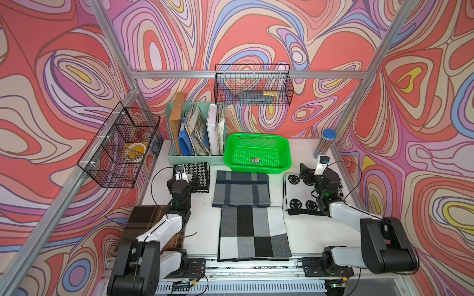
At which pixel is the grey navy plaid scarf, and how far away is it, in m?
(238, 189), 0.966 m
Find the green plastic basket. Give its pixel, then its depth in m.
(246, 153), 1.143 m
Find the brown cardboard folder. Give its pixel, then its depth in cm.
(176, 117), 86.0 cm
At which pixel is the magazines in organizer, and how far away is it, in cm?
(197, 127), 98.2 cm
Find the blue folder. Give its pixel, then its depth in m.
(185, 147), 0.984 m
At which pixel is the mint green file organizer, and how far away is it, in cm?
(195, 132), 95.4 cm
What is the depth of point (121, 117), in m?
0.813
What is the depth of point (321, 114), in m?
1.132
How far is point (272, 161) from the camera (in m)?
1.103
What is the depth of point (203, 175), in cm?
99.7
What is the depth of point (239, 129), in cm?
120.9
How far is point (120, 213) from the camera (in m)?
0.856
